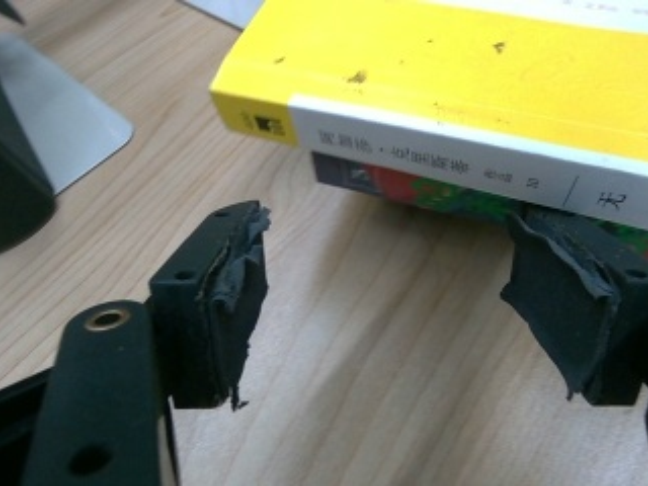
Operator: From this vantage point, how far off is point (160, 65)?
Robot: about 21.9 centimetres
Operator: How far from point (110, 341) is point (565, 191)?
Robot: about 8.1 centimetres
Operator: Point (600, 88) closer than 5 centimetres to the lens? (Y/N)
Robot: N
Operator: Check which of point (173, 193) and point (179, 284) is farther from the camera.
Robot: point (173, 193)
